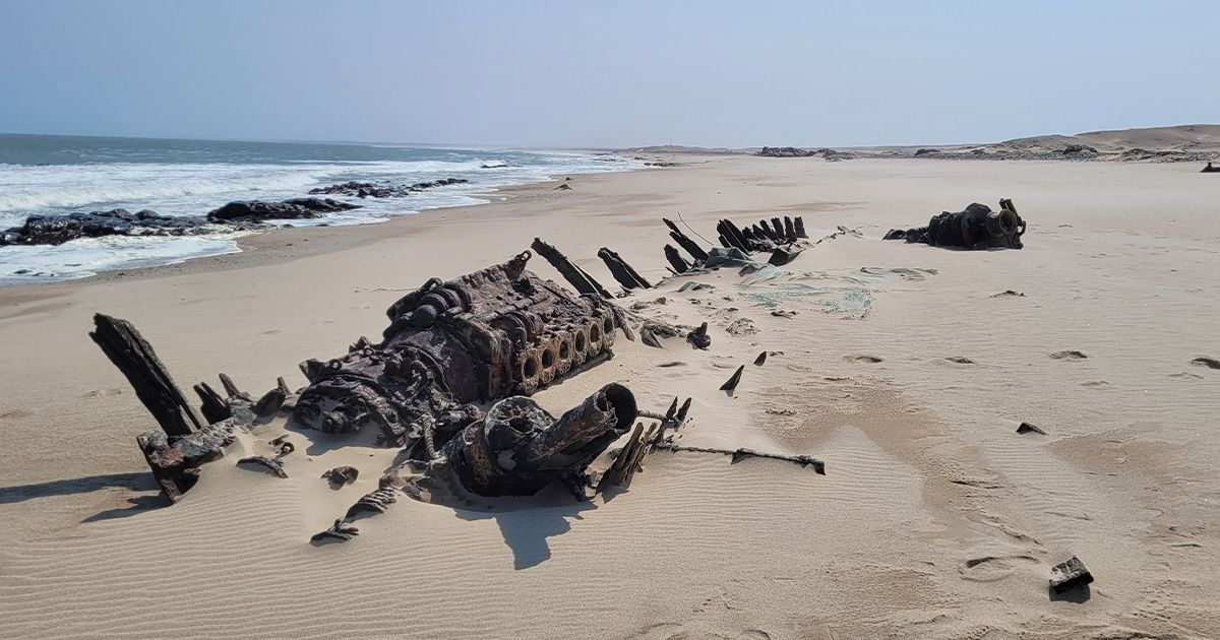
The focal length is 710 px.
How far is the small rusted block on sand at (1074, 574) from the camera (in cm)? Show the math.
Edges: (1050, 587), (1088, 568)
Actual span ≈ 19.0 cm
Apparent span = sqrt((1088 - 1050)^2 + (587 - 568)^2) = 42 px
Distance = focal length * actual span / apparent span = 710 * 19.0 / 42 = 321.2 cm
